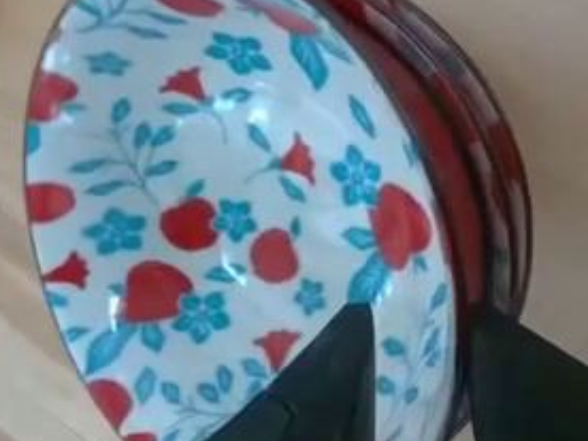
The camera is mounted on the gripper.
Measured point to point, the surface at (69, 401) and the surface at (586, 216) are 41.2 centimeters apart.
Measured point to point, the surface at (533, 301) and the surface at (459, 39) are 7.7 centimeters apart.
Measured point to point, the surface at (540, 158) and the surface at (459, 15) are 4.5 centimeters apart.
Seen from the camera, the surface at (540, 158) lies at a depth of 18.3 centimeters.
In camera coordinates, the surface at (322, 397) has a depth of 7.4 centimeters.
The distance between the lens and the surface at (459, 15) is 18.3 centimeters.
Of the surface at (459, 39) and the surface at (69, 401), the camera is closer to the surface at (459, 39).
